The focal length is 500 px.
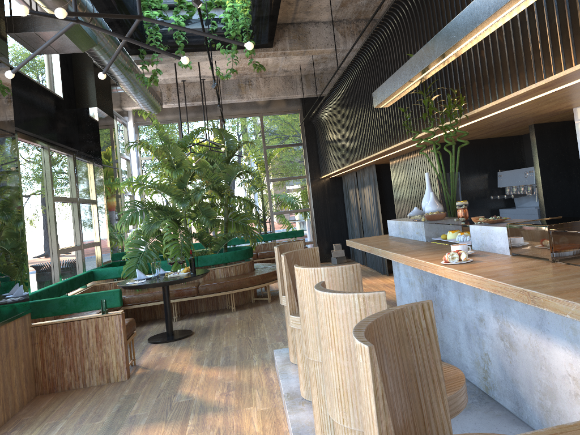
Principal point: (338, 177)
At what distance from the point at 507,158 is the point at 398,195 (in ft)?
6.70

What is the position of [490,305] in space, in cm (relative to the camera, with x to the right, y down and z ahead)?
(90, 75, 296)

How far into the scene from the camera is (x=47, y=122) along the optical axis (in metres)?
6.35

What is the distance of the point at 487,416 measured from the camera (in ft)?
9.28

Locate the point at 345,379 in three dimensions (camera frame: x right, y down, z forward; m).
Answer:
(0.03, 0.72, 1.79)

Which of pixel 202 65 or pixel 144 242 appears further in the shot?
pixel 202 65

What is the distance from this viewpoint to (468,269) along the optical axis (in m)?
2.37

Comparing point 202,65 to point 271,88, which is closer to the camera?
point 202,65

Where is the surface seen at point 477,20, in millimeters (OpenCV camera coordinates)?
(766, -867, 2772)

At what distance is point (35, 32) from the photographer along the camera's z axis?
4.71 meters

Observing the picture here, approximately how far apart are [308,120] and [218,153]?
7.57 ft

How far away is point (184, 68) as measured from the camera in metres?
10.2

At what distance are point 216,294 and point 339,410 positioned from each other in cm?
574

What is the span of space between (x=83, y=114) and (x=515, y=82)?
6500 mm

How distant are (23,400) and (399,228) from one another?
3.56 m

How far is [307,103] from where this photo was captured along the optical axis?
12352 mm

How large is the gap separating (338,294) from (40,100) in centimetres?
589

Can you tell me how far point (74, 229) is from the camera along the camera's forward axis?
738 cm

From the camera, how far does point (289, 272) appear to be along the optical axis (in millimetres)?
3534

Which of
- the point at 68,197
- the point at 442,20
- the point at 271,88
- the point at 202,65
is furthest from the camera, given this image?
the point at 271,88

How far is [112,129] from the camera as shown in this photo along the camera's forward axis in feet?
27.7

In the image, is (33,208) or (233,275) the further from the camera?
(233,275)

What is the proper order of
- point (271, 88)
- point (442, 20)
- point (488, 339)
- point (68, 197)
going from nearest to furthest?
point (488, 339) < point (442, 20) < point (68, 197) < point (271, 88)
